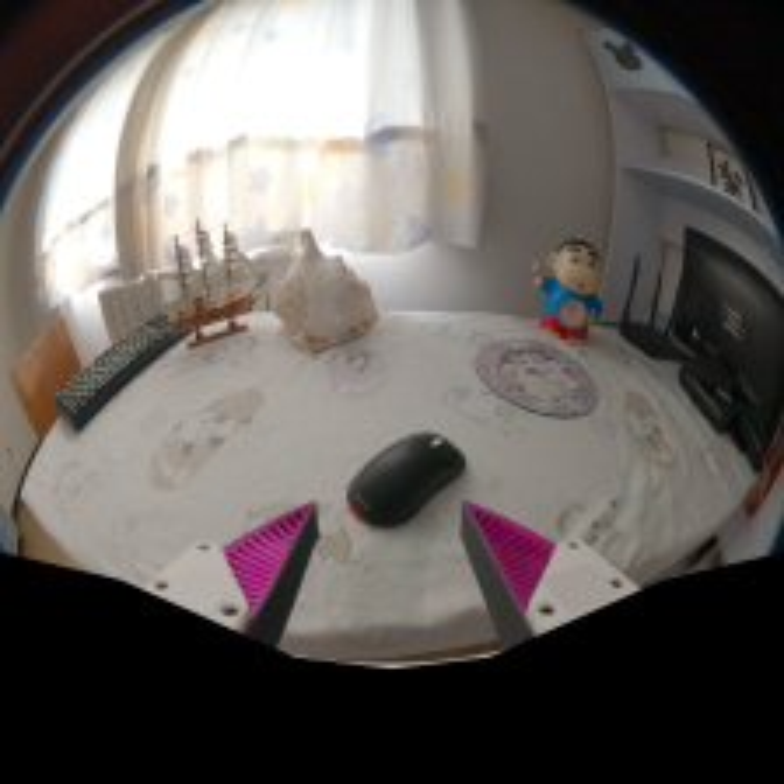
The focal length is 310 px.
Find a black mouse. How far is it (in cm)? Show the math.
Position in the image: (390, 491)
Edge pixels: (380, 452), (425, 501)
Apparent size = √((425 − 380)² + (501 − 452)²) = 67 px
Actual size ≈ 6.1 cm
Distance = focal length × actual size / apparent size = 310 × 6.1 / 67 = 28.2 cm
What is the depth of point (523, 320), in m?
0.644
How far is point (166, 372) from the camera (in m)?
0.423
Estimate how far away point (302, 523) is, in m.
0.125
